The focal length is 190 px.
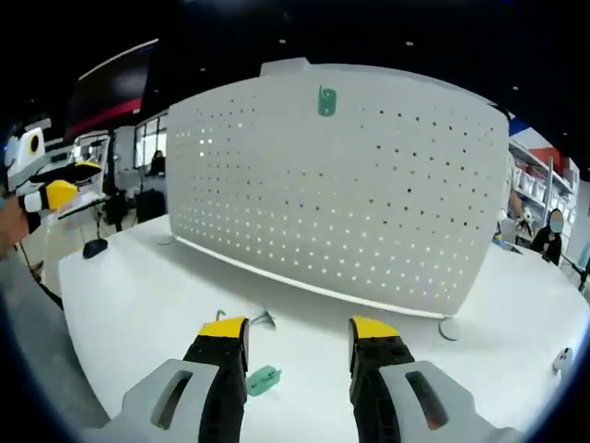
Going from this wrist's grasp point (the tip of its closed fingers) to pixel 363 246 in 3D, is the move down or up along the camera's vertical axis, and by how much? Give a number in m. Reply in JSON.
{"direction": "up", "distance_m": 0.028}

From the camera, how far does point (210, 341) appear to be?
0.240 feet

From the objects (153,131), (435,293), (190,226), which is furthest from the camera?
(153,131)

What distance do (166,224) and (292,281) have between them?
514 millimetres

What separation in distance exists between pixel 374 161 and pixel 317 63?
122.34 inches

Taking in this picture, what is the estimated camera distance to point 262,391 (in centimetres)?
15.7

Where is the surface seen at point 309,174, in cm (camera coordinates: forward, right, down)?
(28.5, 1.6, -8.1)

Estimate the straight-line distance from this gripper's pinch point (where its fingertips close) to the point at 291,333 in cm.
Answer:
15.5

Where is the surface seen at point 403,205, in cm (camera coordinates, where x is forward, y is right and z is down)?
(24.4, 14.7, -3.3)

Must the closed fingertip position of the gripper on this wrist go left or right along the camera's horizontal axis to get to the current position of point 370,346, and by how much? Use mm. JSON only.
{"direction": "right", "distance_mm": 19}

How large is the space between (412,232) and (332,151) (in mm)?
164

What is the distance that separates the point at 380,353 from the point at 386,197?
229 mm

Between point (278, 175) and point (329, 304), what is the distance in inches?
9.04

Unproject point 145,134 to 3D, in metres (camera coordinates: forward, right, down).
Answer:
(3.883, -4.473, -2.766)

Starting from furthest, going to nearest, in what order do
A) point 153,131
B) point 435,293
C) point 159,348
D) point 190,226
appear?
point 153,131 → point 190,226 → point 435,293 → point 159,348

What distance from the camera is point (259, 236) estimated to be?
0.356 meters

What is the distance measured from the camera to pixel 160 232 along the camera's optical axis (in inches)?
20.20

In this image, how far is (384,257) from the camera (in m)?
0.277

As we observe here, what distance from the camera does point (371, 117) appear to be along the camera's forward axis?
223 millimetres

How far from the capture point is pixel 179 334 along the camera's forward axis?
0.210 meters

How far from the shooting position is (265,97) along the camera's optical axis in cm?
26.8

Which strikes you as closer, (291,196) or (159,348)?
(159,348)

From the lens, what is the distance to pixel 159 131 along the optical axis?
12.669 feet

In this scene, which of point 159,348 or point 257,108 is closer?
point 159,348

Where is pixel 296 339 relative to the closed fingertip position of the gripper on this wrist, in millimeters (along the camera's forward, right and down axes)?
(112, -14, 97)

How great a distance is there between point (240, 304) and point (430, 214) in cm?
32.4

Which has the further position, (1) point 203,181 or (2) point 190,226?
(2) point 190,226
